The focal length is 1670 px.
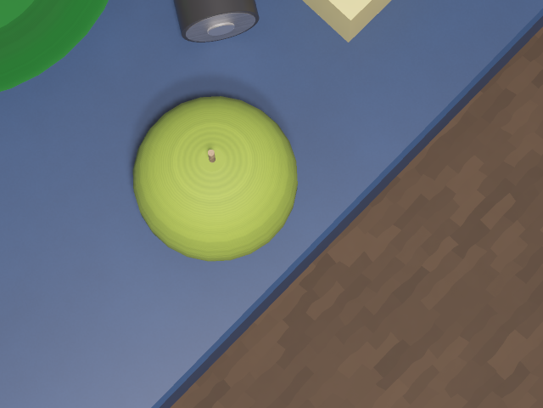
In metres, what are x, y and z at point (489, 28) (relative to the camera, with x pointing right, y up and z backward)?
(0.092, 0.074, -0.707)

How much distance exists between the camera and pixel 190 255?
654 mm

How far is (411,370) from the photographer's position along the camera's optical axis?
157.6 centimetres

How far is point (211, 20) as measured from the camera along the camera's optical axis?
68.0cm

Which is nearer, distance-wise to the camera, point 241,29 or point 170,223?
point 170,223

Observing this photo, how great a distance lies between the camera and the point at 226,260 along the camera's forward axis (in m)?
0.658

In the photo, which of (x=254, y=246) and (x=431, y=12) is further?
(x=431, y=12)

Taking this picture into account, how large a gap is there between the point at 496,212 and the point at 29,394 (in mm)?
991

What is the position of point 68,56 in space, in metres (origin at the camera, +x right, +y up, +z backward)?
(-0.086, 0.062, -0.706)

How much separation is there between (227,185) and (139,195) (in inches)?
1.54

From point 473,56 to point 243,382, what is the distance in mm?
907

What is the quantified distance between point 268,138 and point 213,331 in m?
0.088

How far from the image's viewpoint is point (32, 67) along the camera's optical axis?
68.3cm

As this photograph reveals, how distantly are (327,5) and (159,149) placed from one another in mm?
102

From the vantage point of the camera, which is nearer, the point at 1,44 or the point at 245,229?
the point at 245,229

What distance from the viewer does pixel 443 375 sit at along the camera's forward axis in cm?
157.4

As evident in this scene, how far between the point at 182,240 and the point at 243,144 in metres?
0.044

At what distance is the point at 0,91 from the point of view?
0.680m

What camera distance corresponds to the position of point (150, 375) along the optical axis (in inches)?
26.55

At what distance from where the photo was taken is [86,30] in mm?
686

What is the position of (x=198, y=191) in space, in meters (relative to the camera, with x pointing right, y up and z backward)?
(-0.027, 0.005, -0.631)
